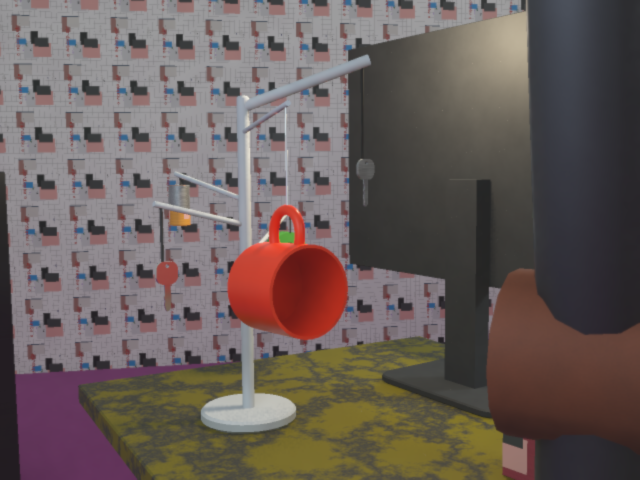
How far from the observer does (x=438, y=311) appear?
4264 millimetres

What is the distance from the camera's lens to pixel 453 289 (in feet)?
3.27

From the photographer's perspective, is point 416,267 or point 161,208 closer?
point 161,208

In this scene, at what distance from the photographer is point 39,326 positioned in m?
3.87

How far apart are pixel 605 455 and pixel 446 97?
0.73 metres

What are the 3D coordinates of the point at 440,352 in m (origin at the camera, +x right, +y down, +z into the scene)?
(0.193, 0.180, 1.208)

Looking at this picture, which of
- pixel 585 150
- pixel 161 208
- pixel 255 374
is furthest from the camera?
pixel 255 374

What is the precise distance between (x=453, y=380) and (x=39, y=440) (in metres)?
2.37

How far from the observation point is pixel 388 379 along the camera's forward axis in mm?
1033

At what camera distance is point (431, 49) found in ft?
3.41

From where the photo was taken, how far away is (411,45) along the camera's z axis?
107.1 cm

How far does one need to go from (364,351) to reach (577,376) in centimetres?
87.8

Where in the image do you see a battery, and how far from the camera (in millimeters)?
(180, 199), 927 millimeters

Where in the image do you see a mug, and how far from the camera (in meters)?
[296, 285], 0.769 meters

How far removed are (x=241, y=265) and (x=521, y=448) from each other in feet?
1.03

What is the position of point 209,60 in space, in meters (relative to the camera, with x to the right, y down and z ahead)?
(-0.572, -0.929, 3.902)

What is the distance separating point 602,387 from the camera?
345 millimetres

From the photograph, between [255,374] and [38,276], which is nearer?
[255,374]

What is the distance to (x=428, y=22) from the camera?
4098 millimetres
